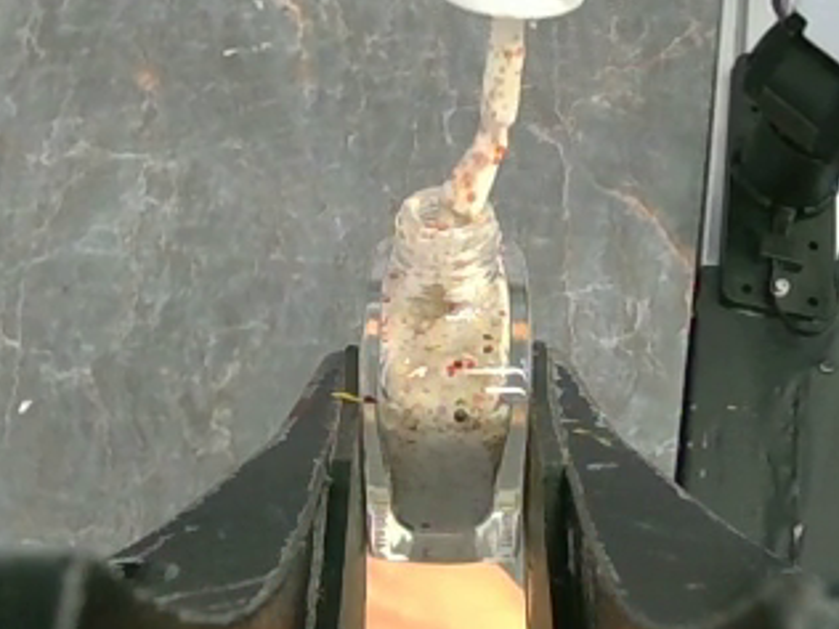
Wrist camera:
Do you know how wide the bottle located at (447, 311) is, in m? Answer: Roughly 0.020 m.
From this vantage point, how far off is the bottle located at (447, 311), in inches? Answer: Roughly 4.8 in.
